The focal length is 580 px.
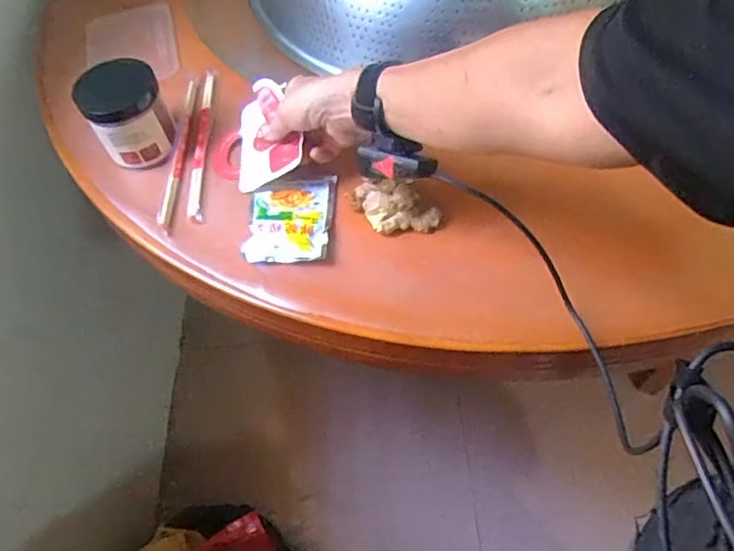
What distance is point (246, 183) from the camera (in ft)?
2.051

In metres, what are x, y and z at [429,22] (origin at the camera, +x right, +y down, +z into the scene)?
(0.066, -0.267, 0.616)

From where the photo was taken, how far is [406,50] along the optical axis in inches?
25.07

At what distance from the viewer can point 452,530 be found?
1.185 meters

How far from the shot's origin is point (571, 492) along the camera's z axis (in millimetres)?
1186

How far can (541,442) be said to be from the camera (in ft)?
4.095

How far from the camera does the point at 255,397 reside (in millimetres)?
1255

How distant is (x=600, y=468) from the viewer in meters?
1.192

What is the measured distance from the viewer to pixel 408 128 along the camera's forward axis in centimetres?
47.3

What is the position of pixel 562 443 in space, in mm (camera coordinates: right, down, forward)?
(414, 357, 1236)

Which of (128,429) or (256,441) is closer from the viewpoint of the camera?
(128,429)

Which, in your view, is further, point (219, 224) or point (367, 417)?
point (367, 417)

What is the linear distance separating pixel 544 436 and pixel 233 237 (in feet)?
2.995

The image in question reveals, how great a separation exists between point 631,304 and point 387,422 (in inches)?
33.46

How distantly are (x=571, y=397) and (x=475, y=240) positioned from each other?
816mm

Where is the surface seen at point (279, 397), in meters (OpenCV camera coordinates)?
(-0.191, 0.267, 1.272)

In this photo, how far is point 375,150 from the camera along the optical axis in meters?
0.532

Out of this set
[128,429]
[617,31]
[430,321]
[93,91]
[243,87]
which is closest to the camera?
[617,31]

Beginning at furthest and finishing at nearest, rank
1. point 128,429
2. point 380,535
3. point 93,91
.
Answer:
1. point 380,535
2. point 128,429
3. point 93,91

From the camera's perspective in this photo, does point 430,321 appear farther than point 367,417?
No

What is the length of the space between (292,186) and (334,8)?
0.210 metres

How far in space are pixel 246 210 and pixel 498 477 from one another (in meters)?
0.881

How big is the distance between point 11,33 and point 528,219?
0.725m
